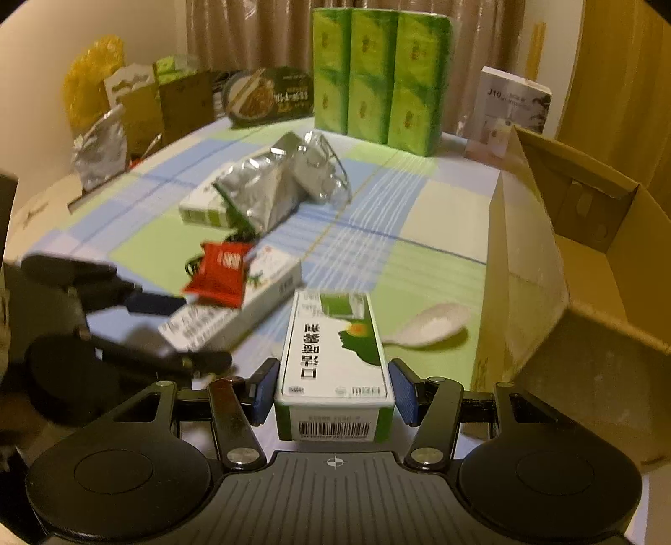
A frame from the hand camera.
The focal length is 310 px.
[INFO] depth to the green-and-white box near column 334, row 356: 0.13 m
[INFO] the green-and-white box near column 334, row 356 width estimate: 0.04 m
[INFO] distance the open cardboard box near column 587, row 268 to the green-and-white box near column 334, row 356: 0.39 m
[INFO] the open cardboard box near column 587, row 268 camera depth: 0.32 m
